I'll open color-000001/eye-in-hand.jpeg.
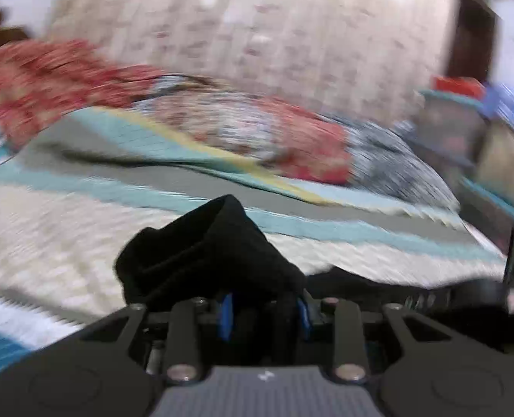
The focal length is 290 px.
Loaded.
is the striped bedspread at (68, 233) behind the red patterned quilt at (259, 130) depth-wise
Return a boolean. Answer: False
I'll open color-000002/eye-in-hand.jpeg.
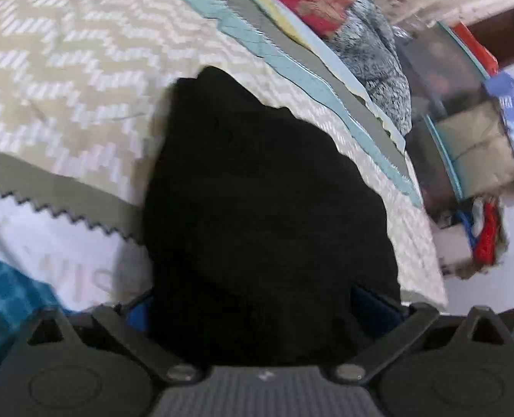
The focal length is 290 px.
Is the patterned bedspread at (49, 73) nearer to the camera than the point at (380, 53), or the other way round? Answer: The patterned bedspread at (49, 73)
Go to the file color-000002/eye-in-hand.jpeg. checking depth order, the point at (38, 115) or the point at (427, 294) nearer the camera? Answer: The point at (38, 115)
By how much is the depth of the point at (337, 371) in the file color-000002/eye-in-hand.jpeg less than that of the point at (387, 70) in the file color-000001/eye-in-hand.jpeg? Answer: 1231 mm
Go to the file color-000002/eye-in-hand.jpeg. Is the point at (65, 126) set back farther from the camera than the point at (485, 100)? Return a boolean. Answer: False
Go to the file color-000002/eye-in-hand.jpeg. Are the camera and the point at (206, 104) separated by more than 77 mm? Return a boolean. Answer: True
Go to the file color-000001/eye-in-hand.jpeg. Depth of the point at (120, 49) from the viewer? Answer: Approximately 1052 mm
